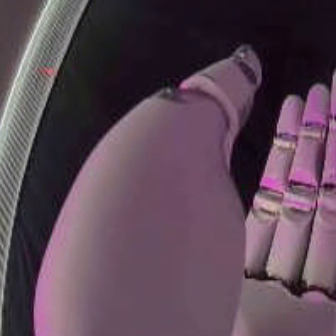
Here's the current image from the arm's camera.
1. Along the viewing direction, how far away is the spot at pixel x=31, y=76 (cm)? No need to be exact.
131cm
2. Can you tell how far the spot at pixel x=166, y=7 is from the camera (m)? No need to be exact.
0.86m
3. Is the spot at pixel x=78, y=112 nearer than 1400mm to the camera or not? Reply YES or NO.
YES
